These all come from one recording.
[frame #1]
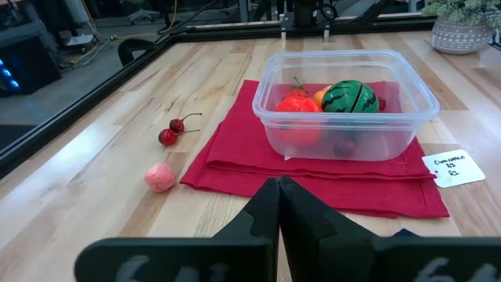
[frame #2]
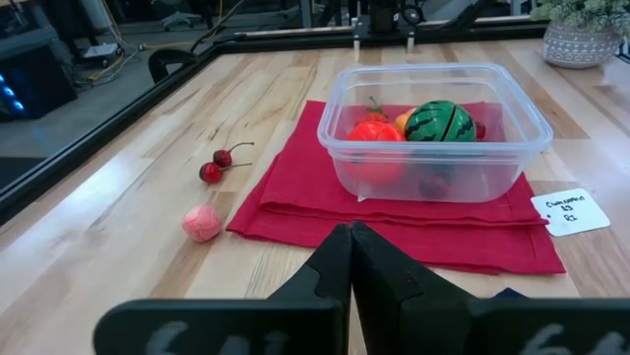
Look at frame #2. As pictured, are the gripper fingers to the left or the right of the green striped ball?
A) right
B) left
B)
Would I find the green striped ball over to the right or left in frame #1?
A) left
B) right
B)
